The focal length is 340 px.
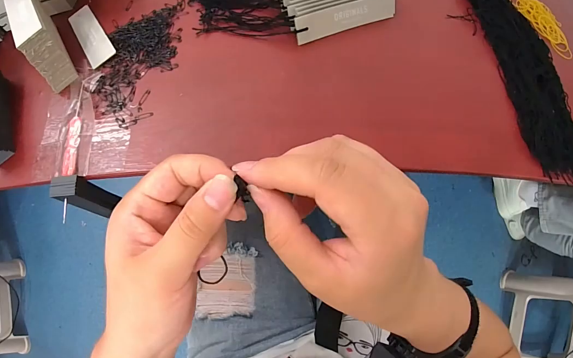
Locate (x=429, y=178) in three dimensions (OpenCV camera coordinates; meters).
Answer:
(0.528, -0.016, 1.169)

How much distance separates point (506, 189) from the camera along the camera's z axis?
37.25 inches

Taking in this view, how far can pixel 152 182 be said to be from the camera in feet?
0.54

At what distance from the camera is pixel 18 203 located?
1.05 meters

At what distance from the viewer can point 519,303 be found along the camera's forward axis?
3.078 feet

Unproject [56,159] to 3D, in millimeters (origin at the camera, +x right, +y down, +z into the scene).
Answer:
(-231, -29, 287)

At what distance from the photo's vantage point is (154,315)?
0.476 feet

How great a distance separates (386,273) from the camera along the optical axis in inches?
5.37

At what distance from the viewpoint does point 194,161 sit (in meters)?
0.16

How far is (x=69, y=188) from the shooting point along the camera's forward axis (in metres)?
0.27

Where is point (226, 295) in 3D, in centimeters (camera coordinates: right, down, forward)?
(-7.7, 15.3, 42.0)

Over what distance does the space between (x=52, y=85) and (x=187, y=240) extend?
0.29m

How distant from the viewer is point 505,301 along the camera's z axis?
1.06 m

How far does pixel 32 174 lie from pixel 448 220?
48.28 inches
